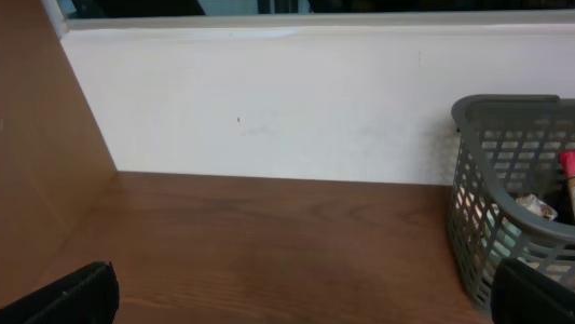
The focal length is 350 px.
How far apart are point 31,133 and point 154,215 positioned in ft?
0.955

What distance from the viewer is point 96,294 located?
8.5 cm

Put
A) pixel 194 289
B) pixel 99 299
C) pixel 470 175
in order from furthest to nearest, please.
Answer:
pixel 194 289 → pixel 470 175 → pixel 99 299

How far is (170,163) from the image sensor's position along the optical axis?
2.925 ft

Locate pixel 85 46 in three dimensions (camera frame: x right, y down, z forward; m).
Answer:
(-0.420, -0.239, 0.716)

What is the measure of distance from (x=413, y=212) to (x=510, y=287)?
28.31 inches

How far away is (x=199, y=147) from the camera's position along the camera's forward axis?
84.5 cm

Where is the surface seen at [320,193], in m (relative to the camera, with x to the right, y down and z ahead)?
(0.077, 0.074, 0.823)

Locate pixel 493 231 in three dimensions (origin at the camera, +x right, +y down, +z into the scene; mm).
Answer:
(277, 94, 473)

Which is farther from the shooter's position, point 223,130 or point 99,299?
point 223,130

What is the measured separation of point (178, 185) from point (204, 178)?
65 mm

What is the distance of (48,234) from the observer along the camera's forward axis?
2.293ft

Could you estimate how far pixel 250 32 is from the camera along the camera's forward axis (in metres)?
0.658

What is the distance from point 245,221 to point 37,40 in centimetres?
54.3

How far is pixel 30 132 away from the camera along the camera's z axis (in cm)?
65.0

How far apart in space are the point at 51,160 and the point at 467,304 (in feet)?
2.729

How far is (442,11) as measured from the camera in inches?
24.92

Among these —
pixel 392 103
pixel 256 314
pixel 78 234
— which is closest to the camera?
pixel 256 314

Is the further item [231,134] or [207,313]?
[231,134]

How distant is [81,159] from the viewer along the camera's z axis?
2.582ft

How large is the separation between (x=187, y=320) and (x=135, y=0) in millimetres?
617

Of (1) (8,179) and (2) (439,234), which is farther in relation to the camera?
(2) (439,234)

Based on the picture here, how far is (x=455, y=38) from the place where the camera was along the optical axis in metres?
0.610
